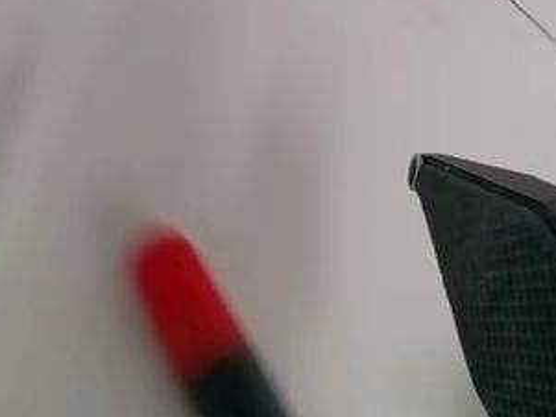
**Question:** For this image, is pixel (x=170, y=222) less than 7.6 cm away from the camera? Answer yes or no.
**Answer:** No.

**Question:** ok so pixel (x=2, y=63) and pixel (x=200, y=412), which one is further away from the camera in this shot
**Answer:** Pixel (x=2, y=63).

**Question:** Is pixel (x=6, y=216) more remote from the camera than pixel (x=501, y=388)? Answer yes or no.
**Answer:** Yes.

**Question:** Pixel (x=211, y=358) or pixel (x=244, y=67), farther from camera?
**Answer:** Pixel (x=244, y=67).

**Question:** How far would I have to move to get from pixel (x=6, y=216) to pixel (x=211, y=358) in a straight line (centimetres)? Roughly is fine.
**Answer:** About 6 cm.

